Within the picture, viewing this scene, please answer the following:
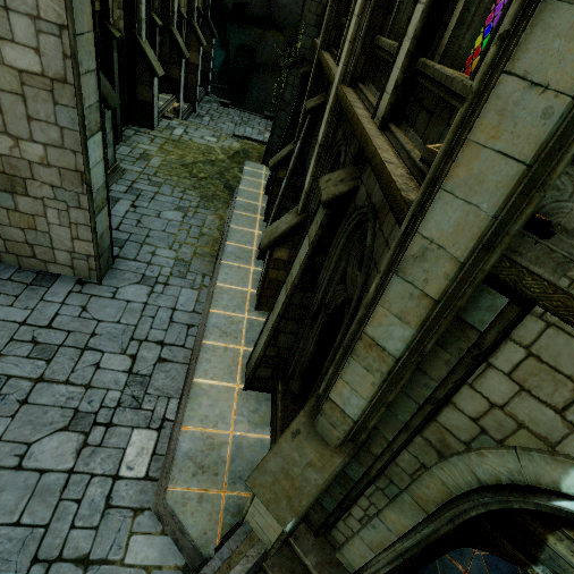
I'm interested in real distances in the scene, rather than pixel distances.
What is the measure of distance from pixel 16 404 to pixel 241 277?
5.99 metres

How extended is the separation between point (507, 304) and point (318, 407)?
7.87 feet

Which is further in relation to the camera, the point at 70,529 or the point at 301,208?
the point at 301,208

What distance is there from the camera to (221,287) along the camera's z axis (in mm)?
10243

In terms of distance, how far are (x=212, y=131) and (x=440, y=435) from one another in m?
21.1

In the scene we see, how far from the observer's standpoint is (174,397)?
7.53 m

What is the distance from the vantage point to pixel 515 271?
99.0 inches

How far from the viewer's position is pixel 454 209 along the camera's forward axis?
2.37m

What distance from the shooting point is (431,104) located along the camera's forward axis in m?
3.78

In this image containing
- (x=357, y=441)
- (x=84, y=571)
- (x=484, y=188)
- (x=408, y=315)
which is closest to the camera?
(x=484, y=188)

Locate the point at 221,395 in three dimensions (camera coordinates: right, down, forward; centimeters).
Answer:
(-135, 229, 751)

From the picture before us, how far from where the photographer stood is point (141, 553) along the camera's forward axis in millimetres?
5343

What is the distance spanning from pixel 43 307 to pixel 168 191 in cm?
724

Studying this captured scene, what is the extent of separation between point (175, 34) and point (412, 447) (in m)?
25.0

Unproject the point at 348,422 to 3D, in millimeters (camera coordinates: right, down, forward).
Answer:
(652, 1428, 3686)

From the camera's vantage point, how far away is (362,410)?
11.5 feet

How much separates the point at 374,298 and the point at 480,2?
283 cm

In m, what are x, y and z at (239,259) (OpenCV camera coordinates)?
(-1.45, -0.83, 11.53)

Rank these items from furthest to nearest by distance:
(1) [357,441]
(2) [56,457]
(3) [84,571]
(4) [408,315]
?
(2) [56,457] → (3) [84,571] → (1) [357,441] → (4) [408,315]

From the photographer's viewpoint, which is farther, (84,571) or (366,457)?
(84,571)

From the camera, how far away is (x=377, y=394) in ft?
11.1

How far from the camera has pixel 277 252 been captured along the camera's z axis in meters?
8.75

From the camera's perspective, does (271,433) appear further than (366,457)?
Yes
